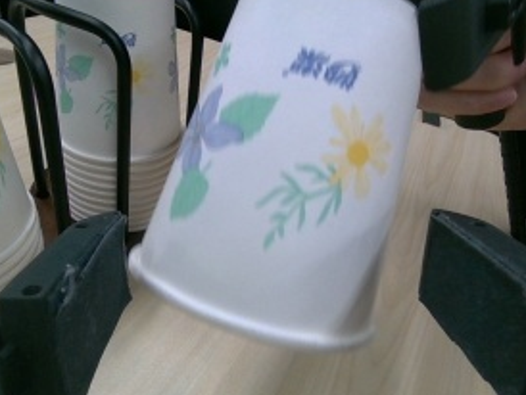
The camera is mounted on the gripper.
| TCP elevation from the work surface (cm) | 11.1 |
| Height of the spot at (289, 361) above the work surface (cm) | 0.0 |
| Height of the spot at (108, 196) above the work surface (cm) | 4.0 |
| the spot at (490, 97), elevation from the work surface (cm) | 12.5 |
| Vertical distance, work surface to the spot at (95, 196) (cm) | 3.8 |
